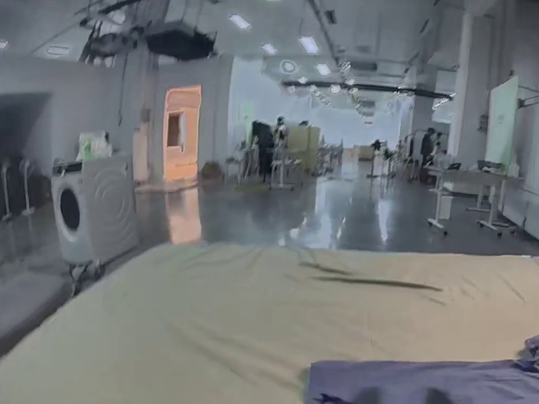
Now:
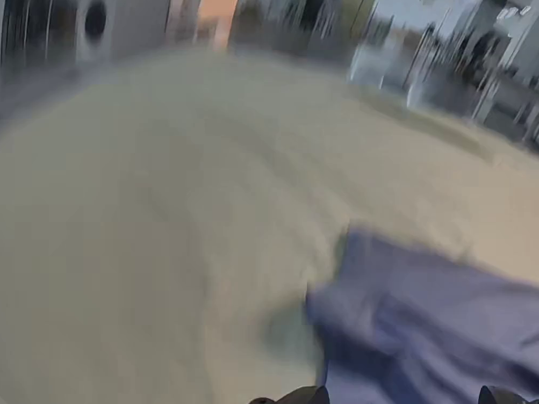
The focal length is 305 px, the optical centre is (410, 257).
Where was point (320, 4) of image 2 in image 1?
[272, 146]
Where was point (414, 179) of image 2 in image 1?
[364, 349]
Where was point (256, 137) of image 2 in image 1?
[225, 347]
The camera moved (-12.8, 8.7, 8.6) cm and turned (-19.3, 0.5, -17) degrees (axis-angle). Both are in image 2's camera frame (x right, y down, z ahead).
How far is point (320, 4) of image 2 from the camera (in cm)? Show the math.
In image 1: (272, 146)
Lens distortion: too large to triangulate
Depth by eye ~ 426.5 cm
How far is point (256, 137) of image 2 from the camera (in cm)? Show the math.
In image 1: (225, 347)
Lens distortion: too large to triangulate
Depth by eye ~ 45.1 cm
